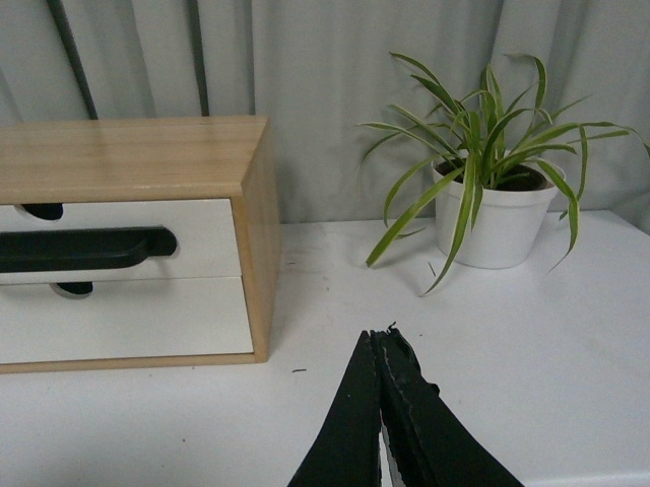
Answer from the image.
**Give the depth of the point at (190, 384) relative to the camera.**
42 centimeters

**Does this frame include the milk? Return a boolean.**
false

**At what distance from the camera does the white pot appear?**
53 centimeters

